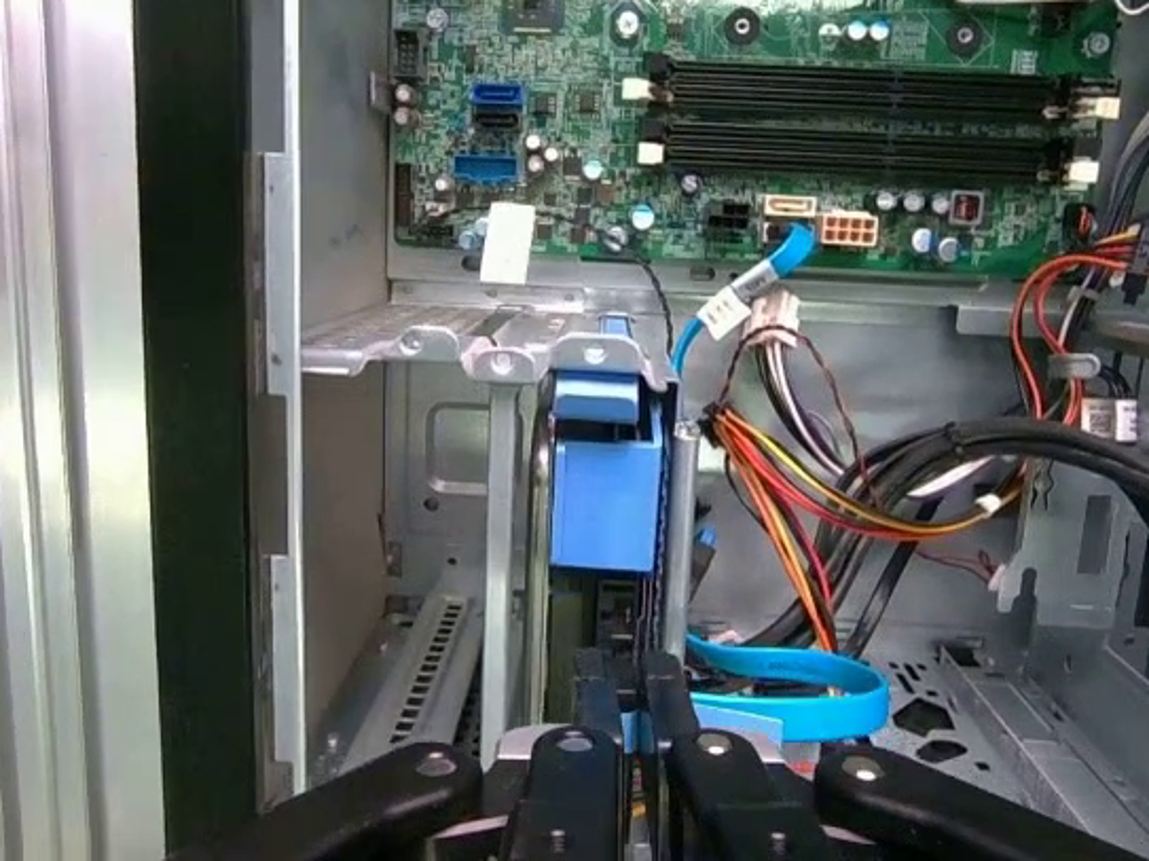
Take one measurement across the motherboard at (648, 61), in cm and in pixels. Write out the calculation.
Physical size ≈ 24.3 cm
Edge pixels: (392, 61), (1109, 61)
Size in pixels = 1109 - 392 = 717 px
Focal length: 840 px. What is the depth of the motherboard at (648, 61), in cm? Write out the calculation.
Depth = focal length · physical size / size in pixels = 840 · 24.3 / 717 = 28.5 cm
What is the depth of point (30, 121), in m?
0.319
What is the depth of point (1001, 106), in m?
0.278
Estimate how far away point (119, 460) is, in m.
0.340
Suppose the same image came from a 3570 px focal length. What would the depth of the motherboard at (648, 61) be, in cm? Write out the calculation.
Depth = focal length · physical size / size in pixels = 3570 · 24.3 / 717 = 121.0 cm
